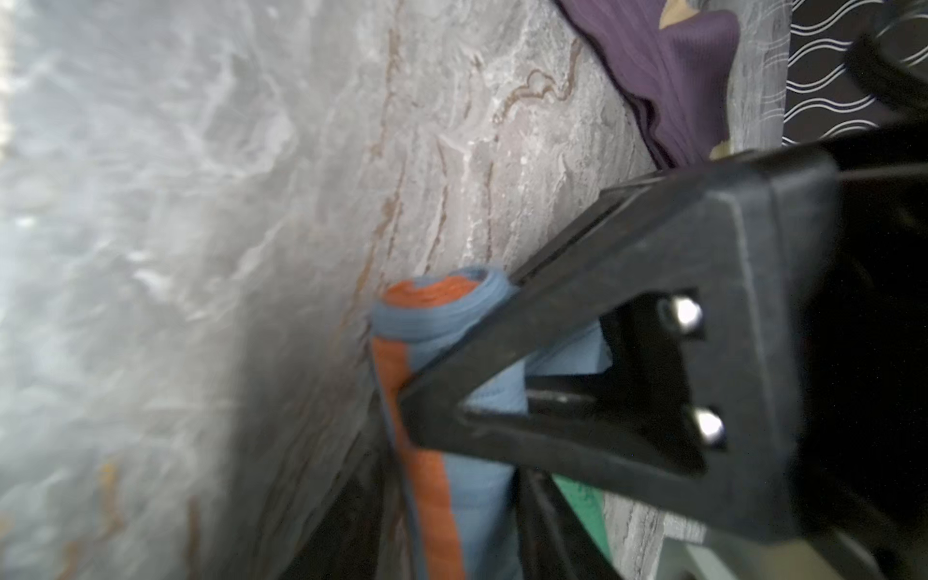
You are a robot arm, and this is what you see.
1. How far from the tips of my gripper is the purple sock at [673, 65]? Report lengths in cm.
about 23.7 cm
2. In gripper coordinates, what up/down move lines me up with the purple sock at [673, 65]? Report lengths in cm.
10.8 cm up
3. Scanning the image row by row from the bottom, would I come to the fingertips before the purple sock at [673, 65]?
yep
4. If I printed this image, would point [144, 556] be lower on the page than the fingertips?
yep
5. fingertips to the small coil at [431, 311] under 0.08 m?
yep
